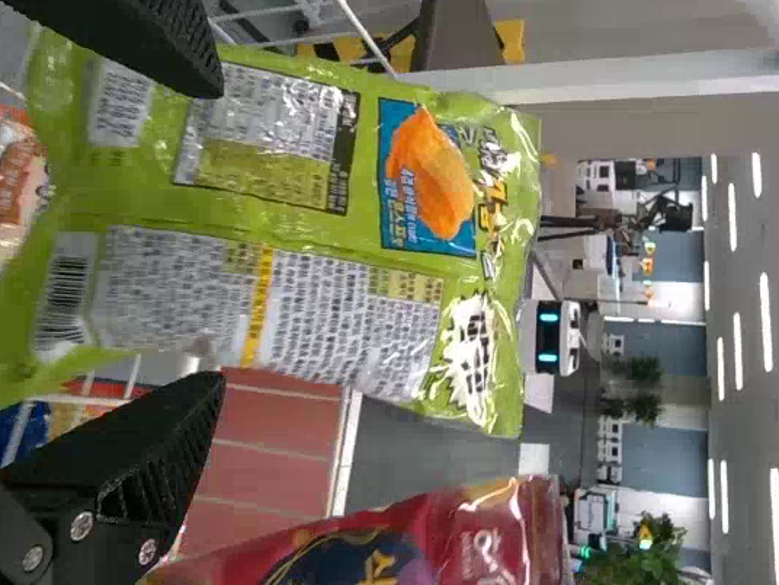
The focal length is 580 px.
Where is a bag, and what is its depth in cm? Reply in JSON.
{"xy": [329, 221], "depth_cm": 22.7}
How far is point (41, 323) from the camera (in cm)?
19.5
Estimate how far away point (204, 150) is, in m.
0.215
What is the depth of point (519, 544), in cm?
21.8
